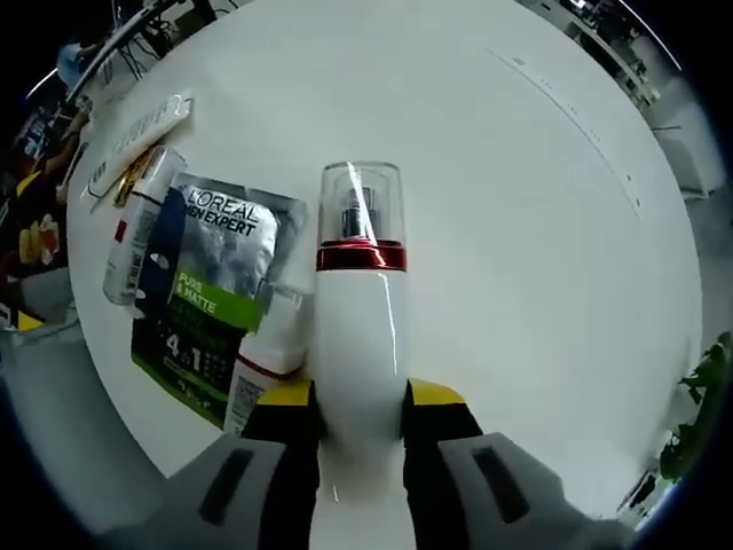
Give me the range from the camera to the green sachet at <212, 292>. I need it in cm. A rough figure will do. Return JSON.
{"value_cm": 12}

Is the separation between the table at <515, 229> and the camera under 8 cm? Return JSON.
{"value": false}

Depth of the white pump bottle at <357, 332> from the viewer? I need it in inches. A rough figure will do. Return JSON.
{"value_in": 4}

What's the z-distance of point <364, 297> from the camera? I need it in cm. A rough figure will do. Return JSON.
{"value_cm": 10}

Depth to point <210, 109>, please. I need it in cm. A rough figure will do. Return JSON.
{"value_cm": 15}

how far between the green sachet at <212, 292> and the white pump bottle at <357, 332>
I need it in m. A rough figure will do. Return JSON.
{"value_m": 0.09}

